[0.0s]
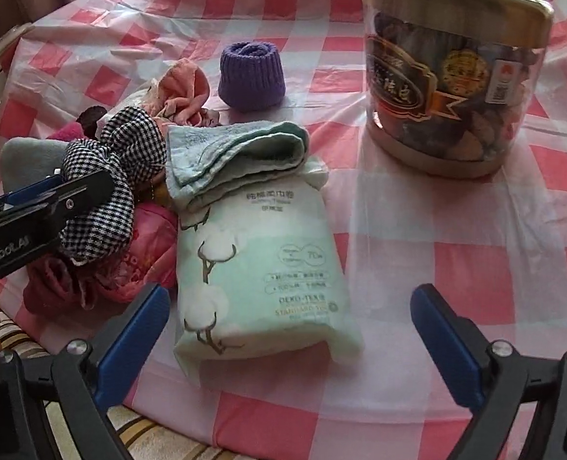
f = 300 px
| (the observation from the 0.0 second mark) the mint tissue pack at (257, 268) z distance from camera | 14.0 cm. |
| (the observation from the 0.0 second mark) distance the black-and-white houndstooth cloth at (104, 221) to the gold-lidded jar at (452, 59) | 21.3 cm. |
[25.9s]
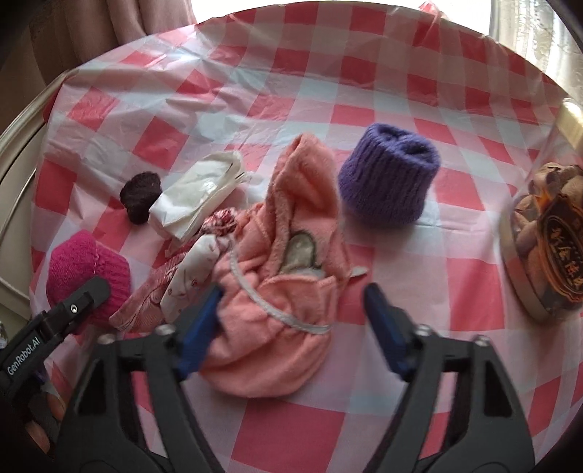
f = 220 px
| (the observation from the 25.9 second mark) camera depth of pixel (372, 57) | 26.6 cm. |
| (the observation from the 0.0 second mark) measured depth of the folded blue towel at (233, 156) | 16.4 cm. |
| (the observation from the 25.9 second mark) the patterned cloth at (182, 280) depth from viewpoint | 11.7 cm. |
